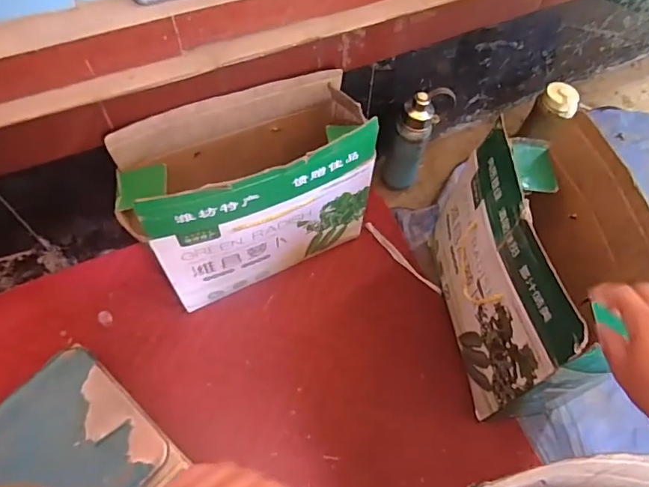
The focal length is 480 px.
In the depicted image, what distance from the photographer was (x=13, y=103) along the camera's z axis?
0.58 meters

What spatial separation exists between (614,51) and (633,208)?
723mm

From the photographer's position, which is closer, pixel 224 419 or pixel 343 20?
pixel 343 20

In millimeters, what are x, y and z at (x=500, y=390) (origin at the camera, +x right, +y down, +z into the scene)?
(253, 209, 696)

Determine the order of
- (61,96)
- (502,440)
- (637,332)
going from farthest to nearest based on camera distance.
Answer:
(502,440) → (61,96) → (637,332)

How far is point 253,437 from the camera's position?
30.91 inches

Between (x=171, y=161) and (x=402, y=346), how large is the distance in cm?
49.0

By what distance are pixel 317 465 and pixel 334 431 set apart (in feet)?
0.17

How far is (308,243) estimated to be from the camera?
85.2 centimetres

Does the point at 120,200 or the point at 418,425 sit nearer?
the point at 120,200

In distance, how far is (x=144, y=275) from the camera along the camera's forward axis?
911 mm

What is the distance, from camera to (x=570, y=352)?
20.91 inches

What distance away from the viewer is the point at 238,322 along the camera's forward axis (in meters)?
0.87

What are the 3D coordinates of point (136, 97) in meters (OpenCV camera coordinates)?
(-0.236, -0.186, 0.616)

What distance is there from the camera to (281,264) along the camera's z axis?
0.88 meters

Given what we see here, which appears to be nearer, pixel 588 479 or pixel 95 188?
pixel 588 479

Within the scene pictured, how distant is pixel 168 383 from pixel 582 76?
1.14m

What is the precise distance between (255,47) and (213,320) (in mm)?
471

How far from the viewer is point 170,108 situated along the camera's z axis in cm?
64.4

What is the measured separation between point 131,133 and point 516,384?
60.9cm

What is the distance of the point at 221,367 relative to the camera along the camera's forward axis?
32.93 inches

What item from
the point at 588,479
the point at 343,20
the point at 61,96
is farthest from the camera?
the point at 343,20

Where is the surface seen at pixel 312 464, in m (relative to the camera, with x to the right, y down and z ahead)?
(-0.016, 0.333, 0.767)
